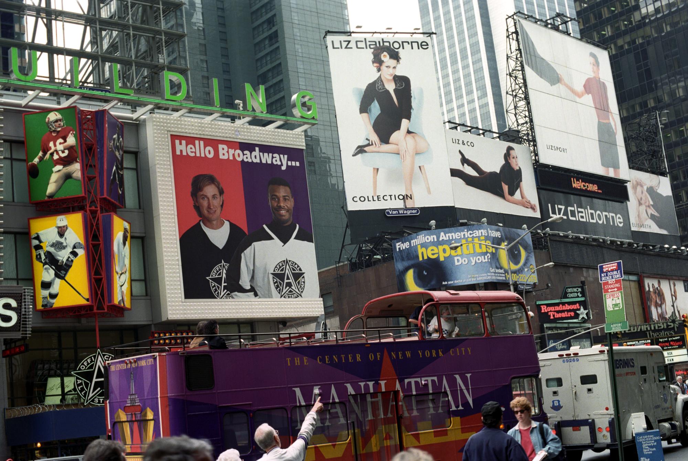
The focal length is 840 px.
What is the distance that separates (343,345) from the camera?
17.1m

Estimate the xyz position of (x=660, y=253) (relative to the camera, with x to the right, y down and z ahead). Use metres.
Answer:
(28.01, 2.02, 74.12)

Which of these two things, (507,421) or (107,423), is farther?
(507,421)

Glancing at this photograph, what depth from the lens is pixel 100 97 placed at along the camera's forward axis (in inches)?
1378

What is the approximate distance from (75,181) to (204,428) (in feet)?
65.8

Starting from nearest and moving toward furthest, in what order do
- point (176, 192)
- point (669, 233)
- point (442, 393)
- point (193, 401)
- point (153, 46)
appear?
point (193, 401)
point (442, 393)
point (176, 192)
point (153, 46)
point (669, 233)

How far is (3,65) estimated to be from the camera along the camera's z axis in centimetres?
6738

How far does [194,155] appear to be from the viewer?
3650cm

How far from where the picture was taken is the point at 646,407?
75.2 feet

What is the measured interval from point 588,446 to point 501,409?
1323 cm

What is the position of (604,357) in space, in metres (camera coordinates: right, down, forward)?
(6.72, 3.26, 21.59)

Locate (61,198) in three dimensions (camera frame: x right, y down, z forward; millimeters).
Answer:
(-10843, -1221, 32188)

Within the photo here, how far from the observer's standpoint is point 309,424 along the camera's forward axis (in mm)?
9633

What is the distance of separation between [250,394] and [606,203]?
61310mm

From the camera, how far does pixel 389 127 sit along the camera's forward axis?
2277 inches

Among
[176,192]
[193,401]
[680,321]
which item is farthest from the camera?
[680,321]

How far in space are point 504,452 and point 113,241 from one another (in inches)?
1008

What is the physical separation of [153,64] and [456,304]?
2700 centimetres

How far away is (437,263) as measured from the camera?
54.2m

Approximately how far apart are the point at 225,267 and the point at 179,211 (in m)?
3.11

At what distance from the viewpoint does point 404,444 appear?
57.4 feet

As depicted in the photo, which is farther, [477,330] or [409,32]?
[409,32]

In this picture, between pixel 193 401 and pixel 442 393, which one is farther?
pixel 442 393
